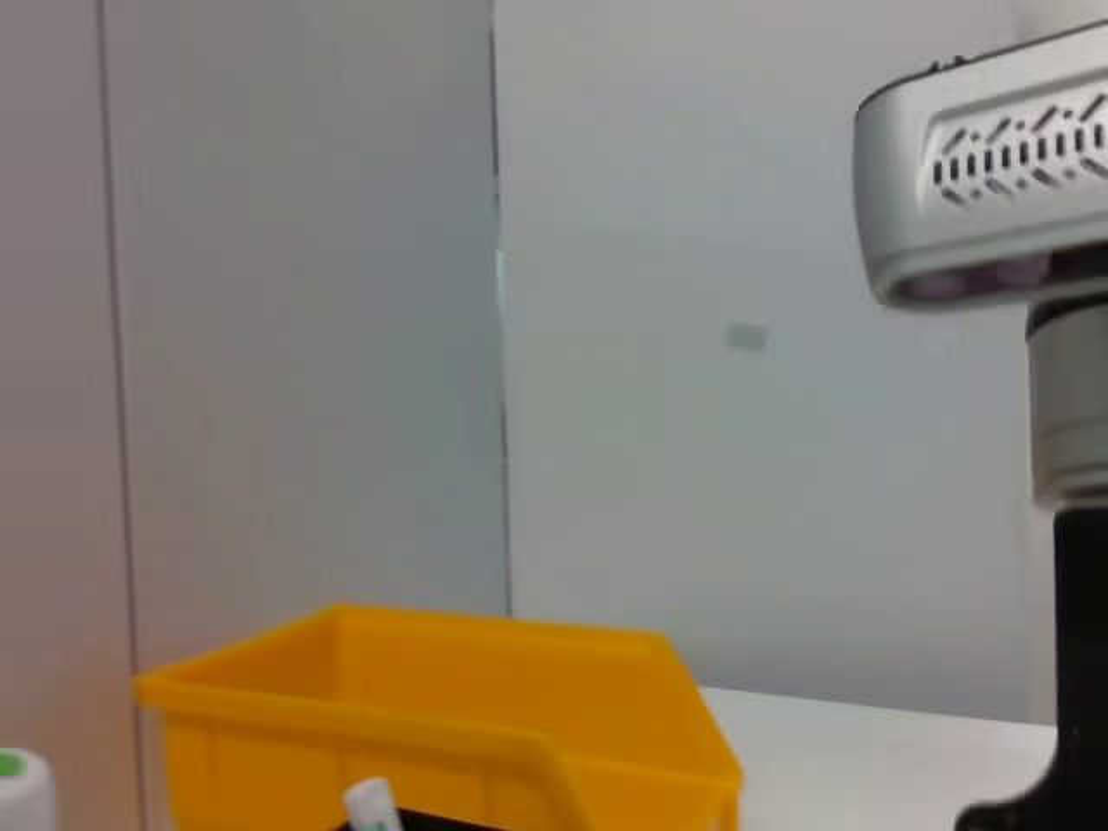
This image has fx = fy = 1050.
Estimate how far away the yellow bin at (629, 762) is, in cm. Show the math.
True span ≈ 23.5 cm
Opposite edges: (165, 718), (710, 718)
Apparent span = 710 − 165 = 545 px
Depth = focal length × true span ÷ apparent span = 1050 × 23.5 ÷ 545 = 45.3 cm
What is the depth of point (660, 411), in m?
0.858
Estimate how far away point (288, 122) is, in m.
0.628
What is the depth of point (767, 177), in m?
0.829
